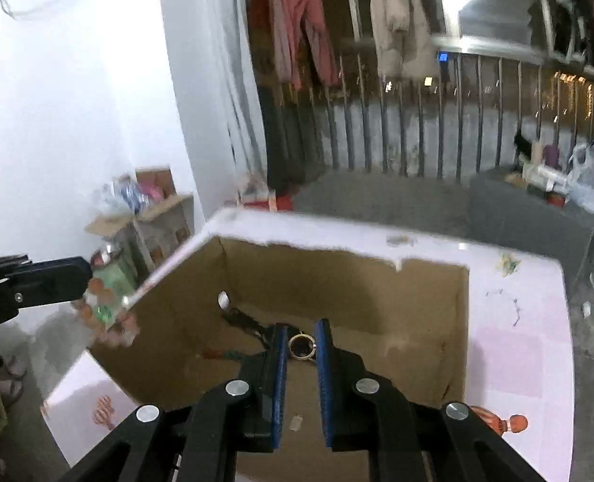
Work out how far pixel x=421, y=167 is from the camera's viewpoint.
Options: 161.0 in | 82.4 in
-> 82.4 in
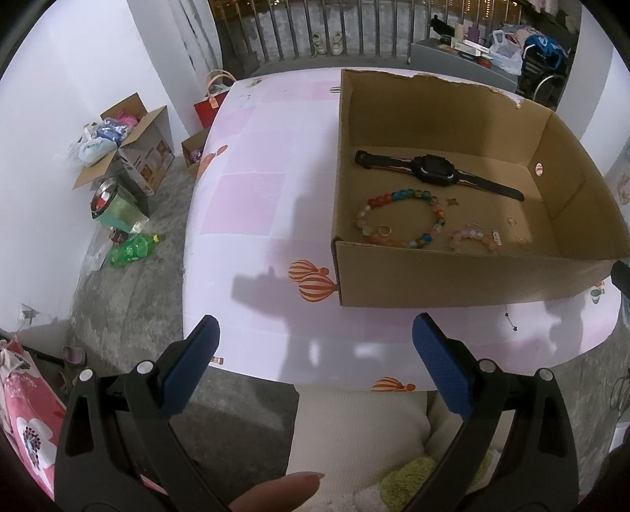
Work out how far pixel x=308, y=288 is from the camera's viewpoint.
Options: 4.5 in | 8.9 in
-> 8.9 in
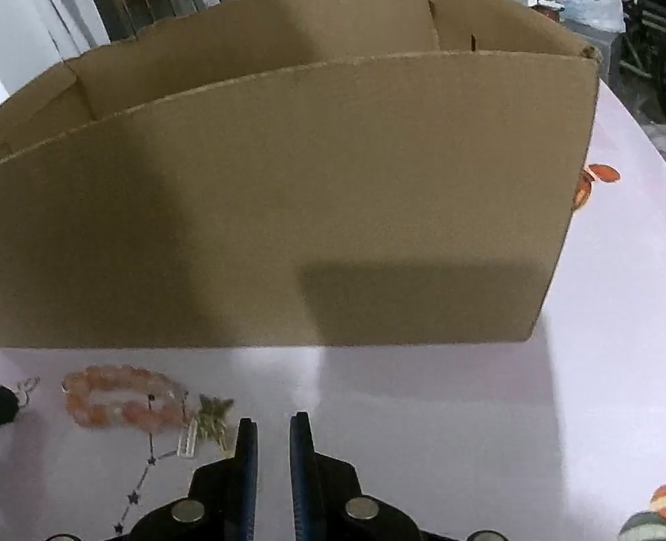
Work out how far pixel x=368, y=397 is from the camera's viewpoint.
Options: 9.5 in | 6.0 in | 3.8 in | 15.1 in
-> 6.0 in
